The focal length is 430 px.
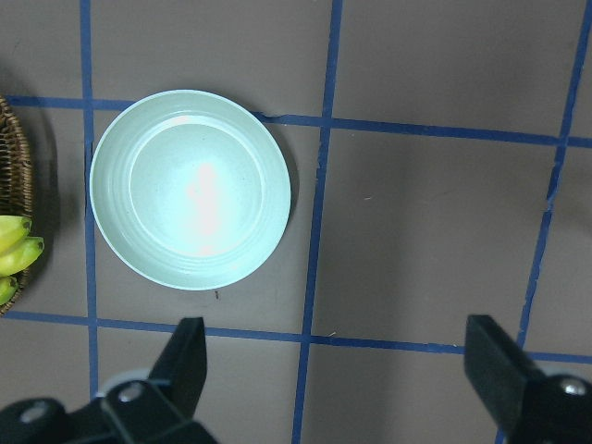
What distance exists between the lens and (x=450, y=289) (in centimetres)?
47.0

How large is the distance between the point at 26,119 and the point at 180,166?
6.45 inches

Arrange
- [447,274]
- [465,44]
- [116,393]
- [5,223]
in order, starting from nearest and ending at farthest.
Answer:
[116,393] → [5,223] → [465,44] → [447,274]

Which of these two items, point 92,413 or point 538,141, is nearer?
point 92,413

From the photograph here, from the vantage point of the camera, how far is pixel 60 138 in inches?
17.32

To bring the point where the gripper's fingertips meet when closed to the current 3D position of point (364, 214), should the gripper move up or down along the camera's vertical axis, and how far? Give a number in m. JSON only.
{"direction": "up", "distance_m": 0.046}

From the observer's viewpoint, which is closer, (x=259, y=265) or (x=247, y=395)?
(x=259, y=265)

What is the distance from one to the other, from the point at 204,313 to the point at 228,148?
0.605 ft

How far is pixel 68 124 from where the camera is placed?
17.21 inches

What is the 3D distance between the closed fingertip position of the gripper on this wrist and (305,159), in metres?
0.300

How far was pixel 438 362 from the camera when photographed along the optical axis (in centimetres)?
49.0

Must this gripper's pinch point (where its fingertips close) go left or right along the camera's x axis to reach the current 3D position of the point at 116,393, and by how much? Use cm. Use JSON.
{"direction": "left", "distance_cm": 5.4}

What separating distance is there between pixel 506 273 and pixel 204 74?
376mm

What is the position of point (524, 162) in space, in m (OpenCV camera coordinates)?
(0.225, -0.060, 0.440)

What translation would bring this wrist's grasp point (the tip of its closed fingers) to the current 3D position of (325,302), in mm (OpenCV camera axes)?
(12, 52, 317)

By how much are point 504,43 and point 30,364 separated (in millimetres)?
617

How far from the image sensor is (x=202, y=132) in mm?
430

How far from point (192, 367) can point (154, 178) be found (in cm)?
34.6

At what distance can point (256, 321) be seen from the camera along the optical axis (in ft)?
1.580

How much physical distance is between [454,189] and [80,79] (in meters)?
0.392

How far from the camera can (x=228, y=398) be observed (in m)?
0.503

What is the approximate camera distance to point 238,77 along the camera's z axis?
42.5cm

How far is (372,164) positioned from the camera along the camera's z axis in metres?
0.442

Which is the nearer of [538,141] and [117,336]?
[538,141]

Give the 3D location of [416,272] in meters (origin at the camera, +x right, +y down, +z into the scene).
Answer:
(0.122, 0.056, 0.467)

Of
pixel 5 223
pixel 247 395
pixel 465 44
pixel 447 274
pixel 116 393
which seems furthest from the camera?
pixel 247 395

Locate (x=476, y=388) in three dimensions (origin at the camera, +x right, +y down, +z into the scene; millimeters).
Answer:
(54, 53, 136)
